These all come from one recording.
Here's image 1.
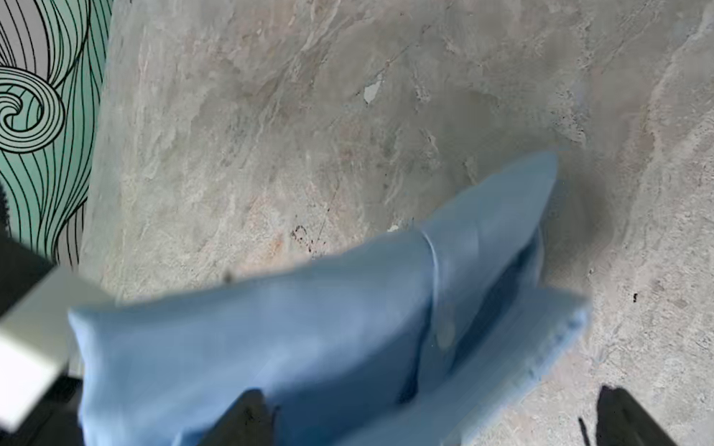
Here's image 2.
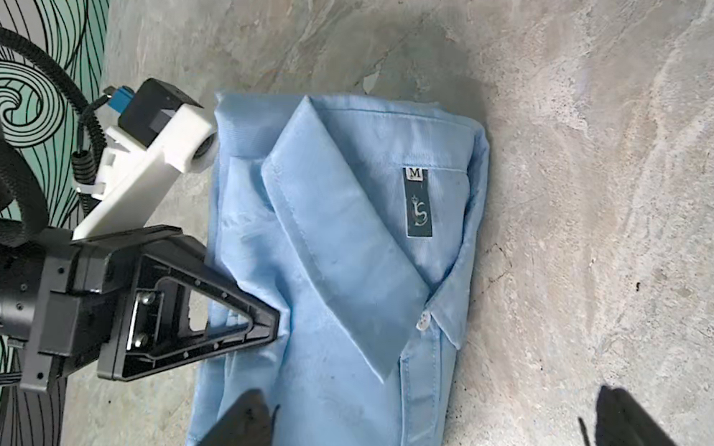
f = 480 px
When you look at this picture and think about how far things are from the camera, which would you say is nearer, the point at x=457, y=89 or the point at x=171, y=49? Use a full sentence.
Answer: Between the point at x=171, y=49 and the point at x=457, y=89, the nearer to the camera turns out to be the point at x=457, y=89.
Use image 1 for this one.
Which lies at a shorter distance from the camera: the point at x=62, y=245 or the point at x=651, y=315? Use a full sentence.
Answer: Between the point at x=651, y=315 and the point at x=62, y=245, the nearer to the camera turns out to be the point at x=651, y=315.
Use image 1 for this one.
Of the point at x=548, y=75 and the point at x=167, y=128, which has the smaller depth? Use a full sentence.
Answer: The nearer to the camera, of the point at x=548, y=75 and the point at x=167, y=128, is the point at x=548, y=75.
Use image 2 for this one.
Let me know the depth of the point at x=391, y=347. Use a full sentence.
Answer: The point at x=391, y=347 is at a depth of 28.1 cm.
